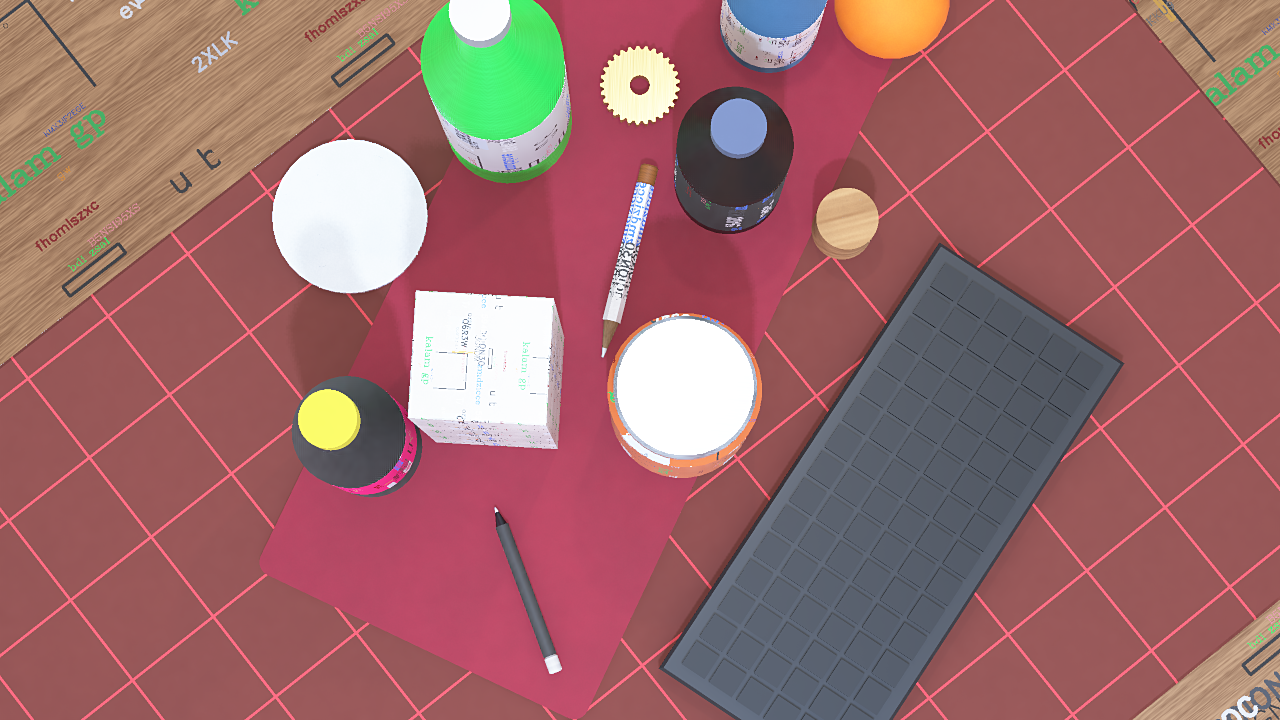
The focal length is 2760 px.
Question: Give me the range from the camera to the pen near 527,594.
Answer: approximately 1.62 m

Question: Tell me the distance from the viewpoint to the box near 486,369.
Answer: approximately 1.44 m

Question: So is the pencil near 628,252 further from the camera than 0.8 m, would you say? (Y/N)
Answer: Y

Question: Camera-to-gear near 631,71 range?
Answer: approximately 1.65 m

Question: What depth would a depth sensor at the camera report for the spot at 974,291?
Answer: approximately 1.63 m

